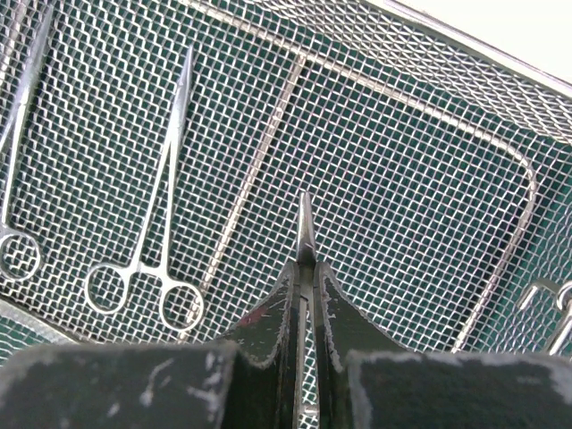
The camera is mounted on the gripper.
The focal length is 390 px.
How far is it from the surface at [149, 328] over to the surface at [569, 154]?
[A] 32.3 inches
[B] 5.7 inches
[C] 10.2 inches
[D] 18.1 inches
[C]
The surface at [231, 100] vs the surface at [130, 382]: how much deeper into the scene is the first?
[A] 15.4 inches
[B] 3.5 inches
[C] 32.3 inches
[D] 7.4 inches
[D]
The surface at [291, 71] from the surface at [130, 382], distance?
[A] 8.0 inches
[B] 11.9 inches
[C] 3.6 inches
[D] 5.4 inches
[A]
Depth reading at the surface at [206, 107]?
[A] 16.5 inches
[B] 8.7 inches
[B]
Depth reading at the surface at [291, 71]?
[A] 4.9 inches
[B] 8.4 inches
[B]
How far is the surface at [206, 107] located from the surface at [195, 167]?
[A] 1.3 inches
[B] 2.1 inches
[C] 0.9 inches
[D] 0.6 inches
[A]
Report the depth value at the surface at [569, 154].
[A] 7.5 inches
[B] 15.2 inches
[A]
Tell me how far into the scene the surface at [149, 328] sits, measured from the camera.
[A] 9.5 inches
[B] 6.3 inches
[A]
